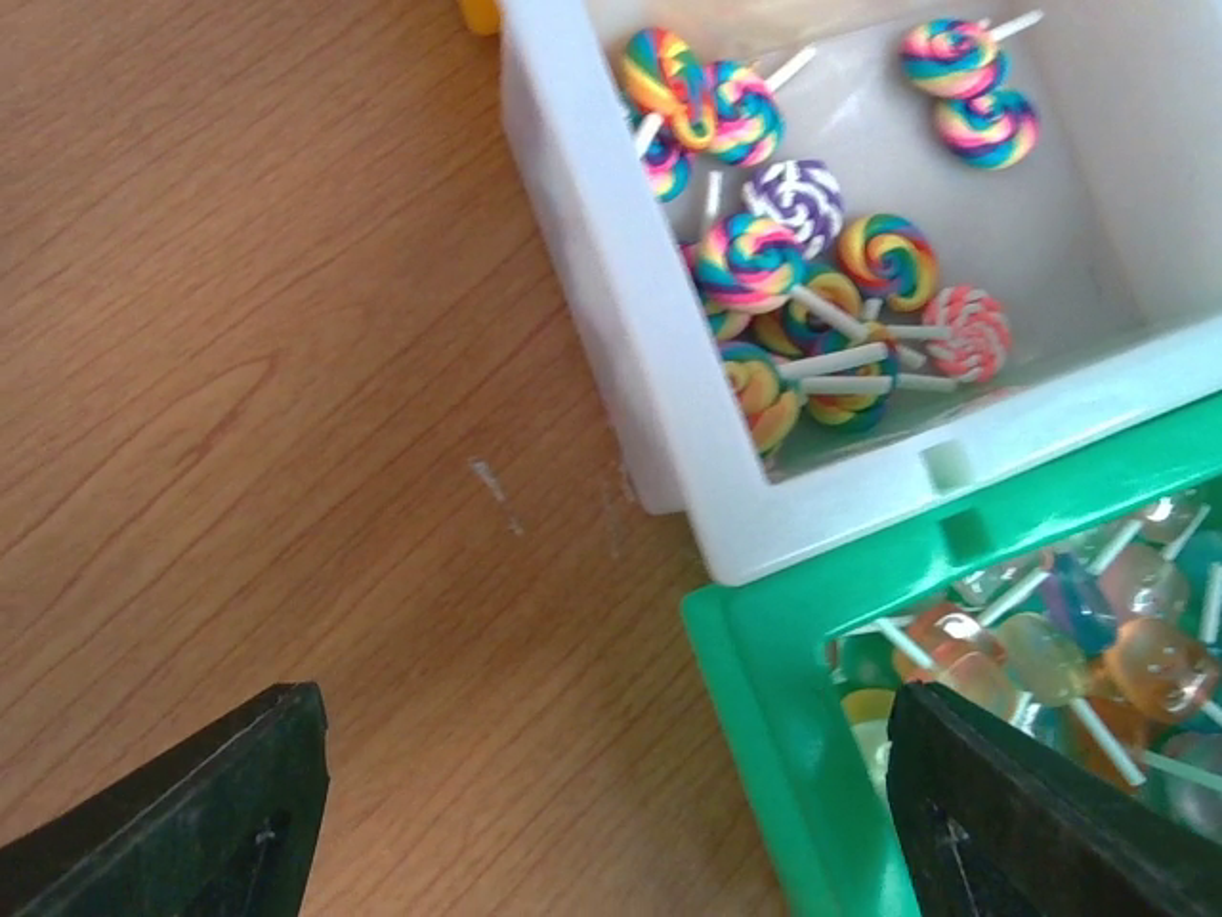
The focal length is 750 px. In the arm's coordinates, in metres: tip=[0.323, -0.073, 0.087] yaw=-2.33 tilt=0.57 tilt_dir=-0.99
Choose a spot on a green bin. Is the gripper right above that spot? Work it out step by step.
Green bin: at (764, 709)
Spot straight below the gripper: (559, 654)
Offset right in the image ≈ 0.021 m
Offset up in the image ≈ 0.002 m
Image right, in the arm's axes = (cos(yaw), sin(yaw)) = (cos(-2.33), sin(-2.33)) = (-0.688, -0.725)
Image up, in the arm's axes = (-sin(yaw), cos(yaw)) = (0.725, -0.688)
Move = offset right × image right + offset up × image up = 0.021 × (-0.688, -0.725) + 0.002 × (0.725, -0.688) = (-0.013, -0.017) m
Target = tip + move = (0.323, -0.073) + (-0.013, -0.017) = (0.310, -0.090) m
Length of the move = √((-0.013)² + (-0.017)²) = 0.021 m
Lined up (within 0.02 m)? 0.021 ≥ 0.02, so no
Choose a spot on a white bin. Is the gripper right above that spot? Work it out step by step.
White bin: at (594, 251)
Spot straight below the gripper: (559, 654)
Offset right in the image ≈ -0.003 m
Offset up in the image ≈ 0.062 m
Image right, in the arm's axes = (cos(yaw), sin(yaw)) = (cos(-2.33), sin(-2.33)) = (-0.688, -0.725)
Image up, in the arm's axes = (-sin(yaw), cos(yaw)) = (0.725, -0.688)
Move = offset right × image right + offset up × image up = -0.003 × (-0.688, -0.725) + 0.062 × (0.725, -0.688) = (0.047, -0.040) m
Target = tip + move = (0.323, -0.073) + (0.047, -0.040) = (0.370, -0.113) m
Length of the move = √(0.047² + (-0.040)²) = 0.062 m
Lined up (within 0.02 m)? 0.062 ≥ 0.02, so no
